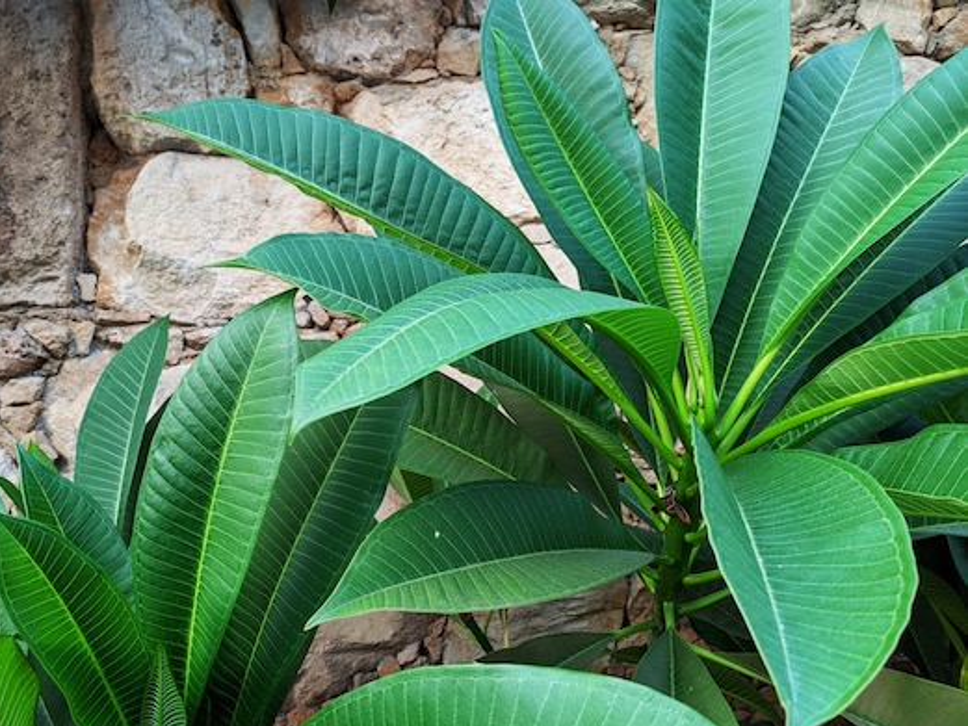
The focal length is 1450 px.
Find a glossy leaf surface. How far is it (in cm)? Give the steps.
Location: (485, 554)
Opposite edges: (311, 621), (623, 531)
Size in the image = sqrt((623 - 311)**2 + (621 - 531)**2) = 325 px
Real size ~ 22.4 cm
Distance from the camera = focal length * real size / size in the image = 1450 * 22.4 / 325 = 99.9 cm
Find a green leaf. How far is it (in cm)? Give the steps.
Location: (210, 487)
Opposite edges: (184, 702), (259, 305)
Size in the image = sqrt((259 - 184)**2 + (702 - 305)**2) = 404 px
Real size ~ 27.2 cm
Distance from the camera = focal length * real size / size in the image = 1450 * 27.2 / 404 = 97.6 cm
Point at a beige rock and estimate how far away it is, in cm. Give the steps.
Location: (194, 236)
Opposite edges: (95, 268), (322, 205)
Size in the image = sqrt((322 - 95)**2 + (268 - 205)**2) = 236 px
Real size ~ 25.6 cm
Distance from the camera = focal length * real size / size in the image = 1450 * 25.6 / 236 = 157.3 cm
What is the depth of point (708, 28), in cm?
119.7
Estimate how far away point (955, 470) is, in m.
0.926
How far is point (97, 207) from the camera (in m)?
1.616
